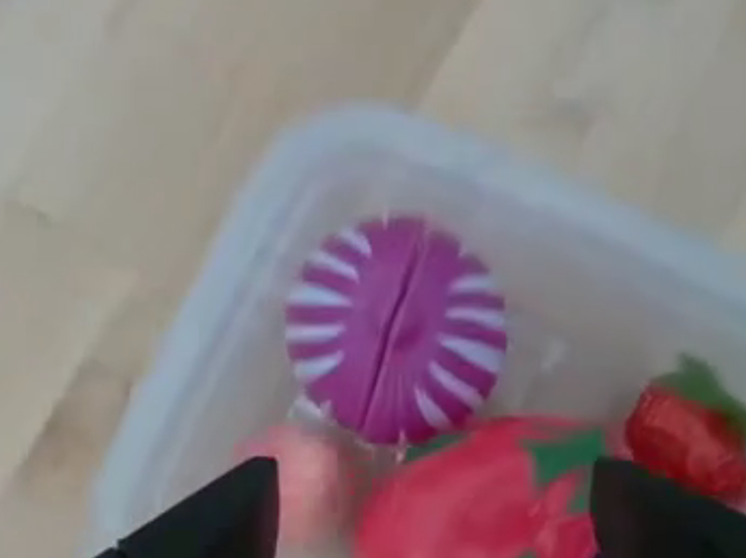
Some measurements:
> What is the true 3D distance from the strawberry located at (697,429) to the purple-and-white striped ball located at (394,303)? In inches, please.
3.0 inches.
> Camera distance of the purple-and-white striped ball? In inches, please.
6.2 inches.
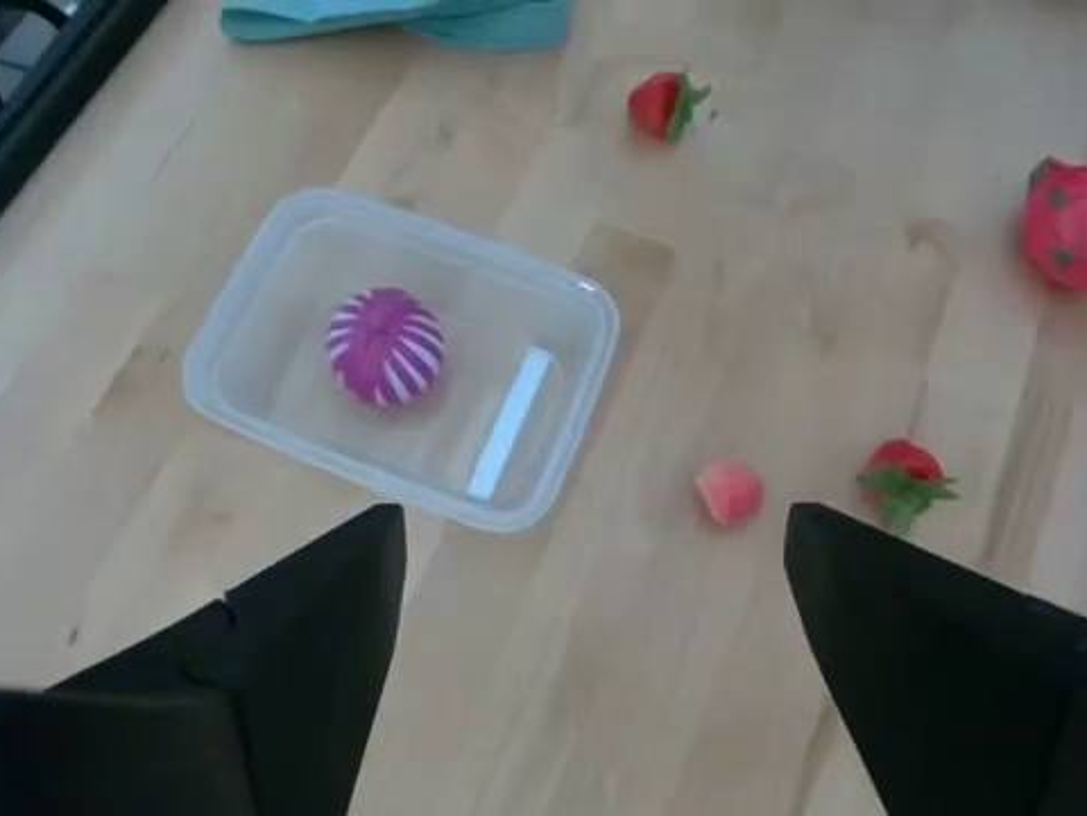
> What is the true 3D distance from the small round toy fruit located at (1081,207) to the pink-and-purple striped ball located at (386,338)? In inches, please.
13.7 inches.
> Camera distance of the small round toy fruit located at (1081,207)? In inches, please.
14.2 inches.
